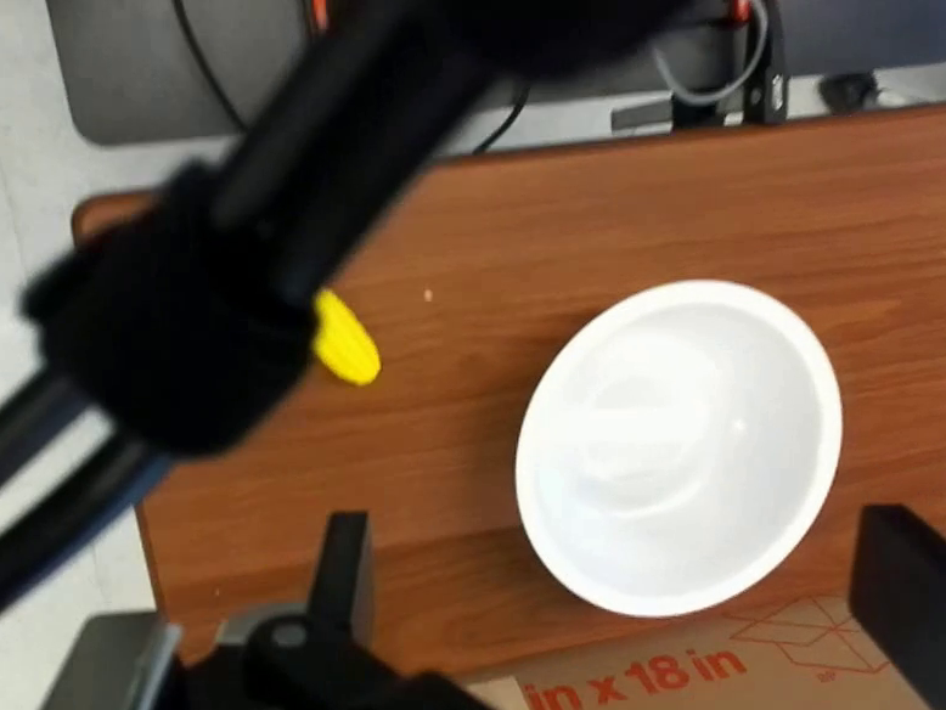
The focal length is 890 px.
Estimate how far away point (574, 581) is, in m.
0.536
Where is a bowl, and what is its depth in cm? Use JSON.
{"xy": [681, 423], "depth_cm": 58.2}
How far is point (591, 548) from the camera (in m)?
0.561
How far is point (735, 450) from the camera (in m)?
0.580
